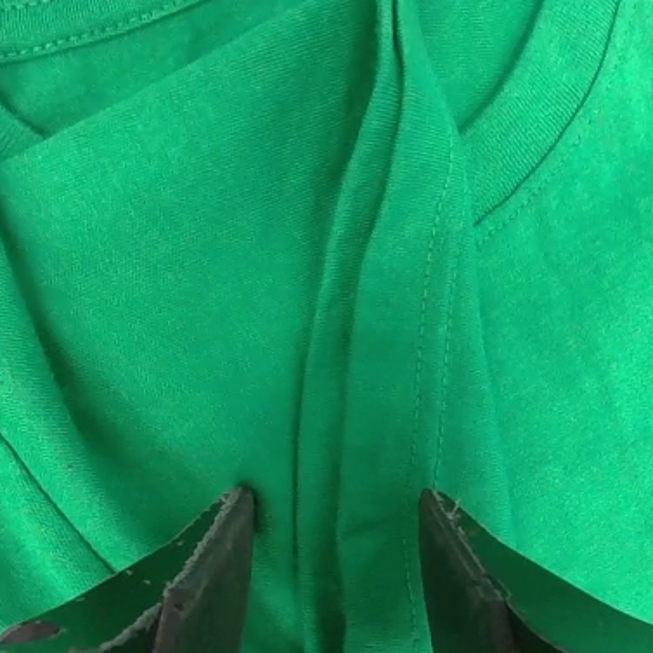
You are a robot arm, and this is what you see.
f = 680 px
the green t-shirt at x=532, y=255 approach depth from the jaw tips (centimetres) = 4.9
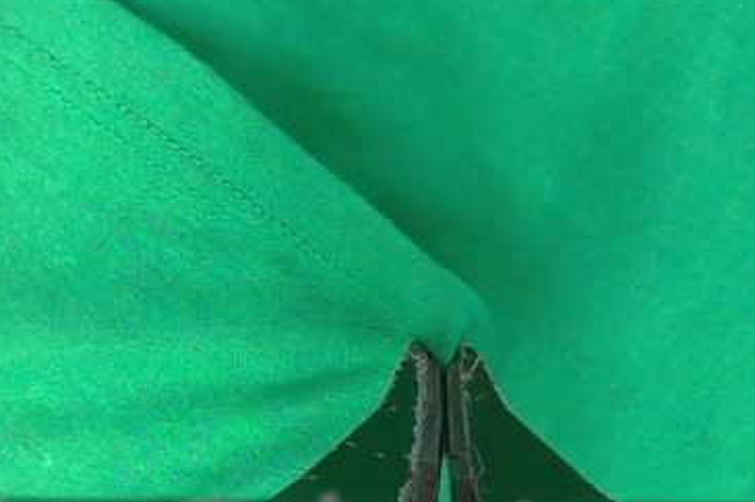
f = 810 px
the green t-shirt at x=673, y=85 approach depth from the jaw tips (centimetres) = 4.3
